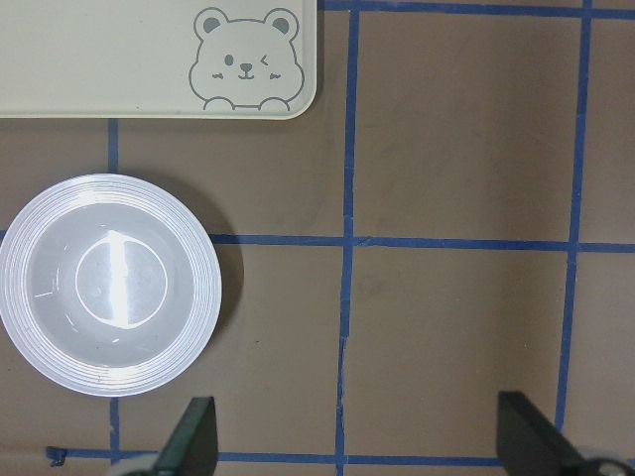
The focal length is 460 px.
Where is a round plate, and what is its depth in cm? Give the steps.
Location: (111, 272)
Opposite edges: (110, 175), (110, 396)
Size in the image = 396 − 175 = 221 px
True size ≈ 22.4 cm
Distance from the camera = focal length × true size / size in the image = 460 × 22.4 / 221 = 46.6 cm
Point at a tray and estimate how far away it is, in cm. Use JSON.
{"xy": [80, 59], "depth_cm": 46.7}
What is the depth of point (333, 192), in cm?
48.4
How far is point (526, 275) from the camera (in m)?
0.49
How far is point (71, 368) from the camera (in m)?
0.47
